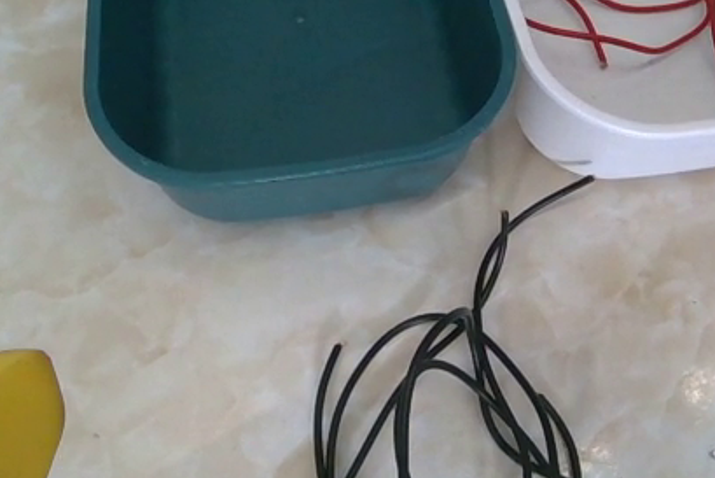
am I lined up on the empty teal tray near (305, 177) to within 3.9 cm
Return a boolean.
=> False
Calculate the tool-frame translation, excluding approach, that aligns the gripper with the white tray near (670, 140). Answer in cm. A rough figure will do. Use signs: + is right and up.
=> (10, -4)
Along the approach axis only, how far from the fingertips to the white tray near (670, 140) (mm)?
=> 162
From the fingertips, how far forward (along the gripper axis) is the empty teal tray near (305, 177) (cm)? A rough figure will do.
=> 14
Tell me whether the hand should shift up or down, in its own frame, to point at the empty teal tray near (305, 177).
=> down
